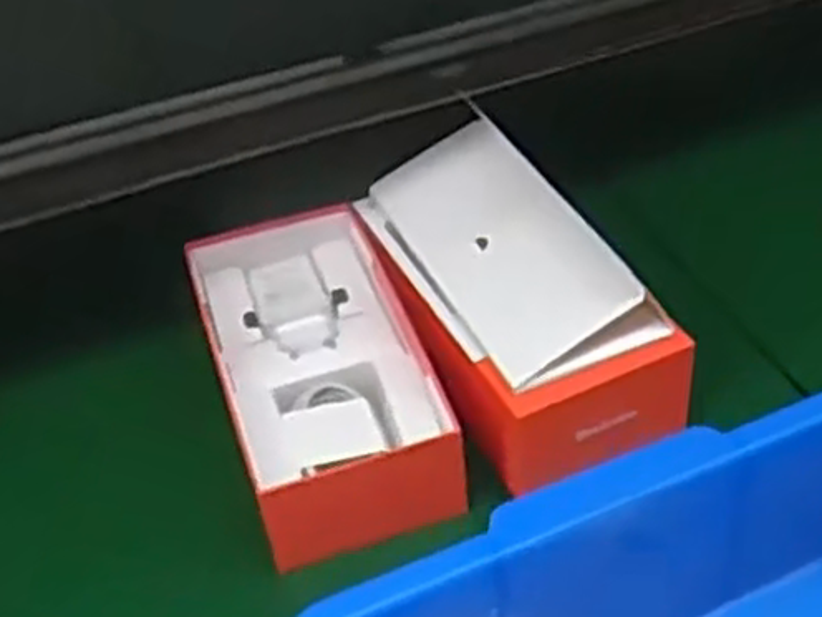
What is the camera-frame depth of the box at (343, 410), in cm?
54.0
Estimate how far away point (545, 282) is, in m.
0.50
